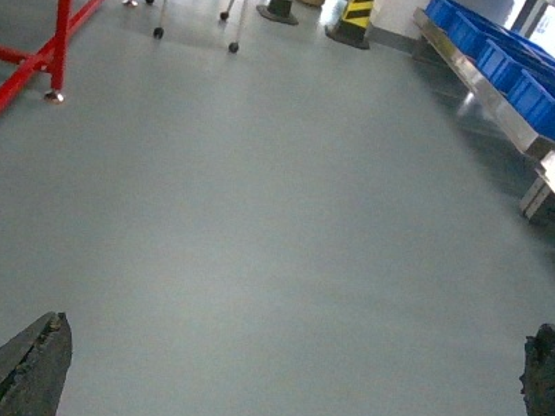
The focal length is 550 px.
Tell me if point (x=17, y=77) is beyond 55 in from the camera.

Yes

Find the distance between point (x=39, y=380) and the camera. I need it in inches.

Around 3.3 in.

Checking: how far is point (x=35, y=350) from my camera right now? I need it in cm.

The camera is 8.3 cm from point (x=35, y=350).

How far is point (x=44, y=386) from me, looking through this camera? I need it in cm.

Its depth is about 8.6 cm.

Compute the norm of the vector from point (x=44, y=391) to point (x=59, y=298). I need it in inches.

Roughly 56.3 in in a straight line.

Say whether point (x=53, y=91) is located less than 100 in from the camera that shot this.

Yes

